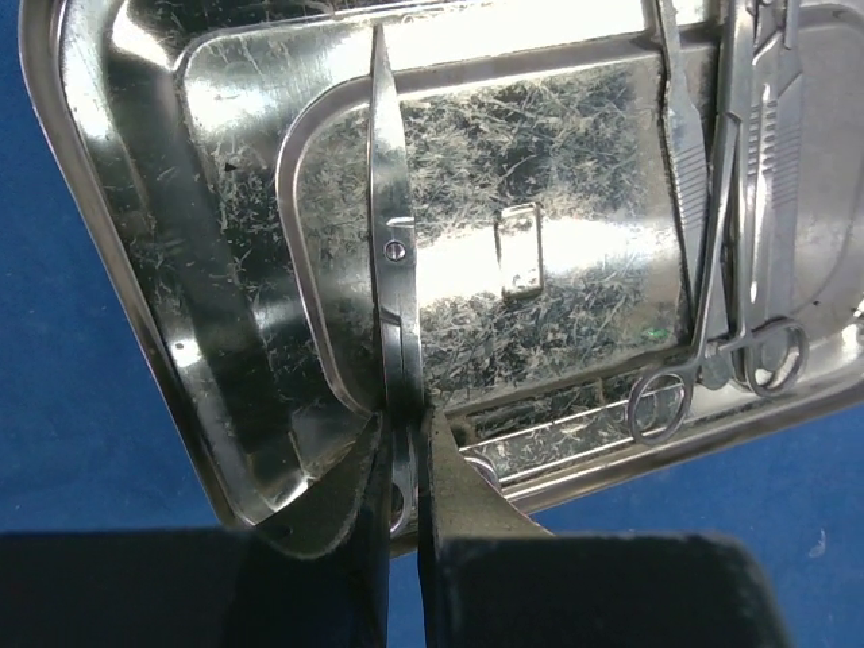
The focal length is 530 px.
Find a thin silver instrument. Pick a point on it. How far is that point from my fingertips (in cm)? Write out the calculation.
Where the fingertips would meet: at (411, 415), depth ≈ 14.8 cm
Thin silver instrument: at (392, 219), depth ≈ 12.2 cm
Forward = object depth − fingertip depth = 12.2 − 14.8 = -2.6 cm
Right of the fingertips ≈ -0.3 cm
Down from the fingertips ≈ -5.0 cm
Total distance = √(forward² + right² + down²) = √((-2.6)² + (-0.3)² + (-5.0)²) = 5.6 cm
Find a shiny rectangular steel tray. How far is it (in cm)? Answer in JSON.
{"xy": [205, 122], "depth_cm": 10.7}
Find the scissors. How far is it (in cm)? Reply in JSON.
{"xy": [733, 154], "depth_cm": 14.0}
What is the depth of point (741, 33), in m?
0.127
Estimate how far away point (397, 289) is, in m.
0.129
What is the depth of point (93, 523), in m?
0.135
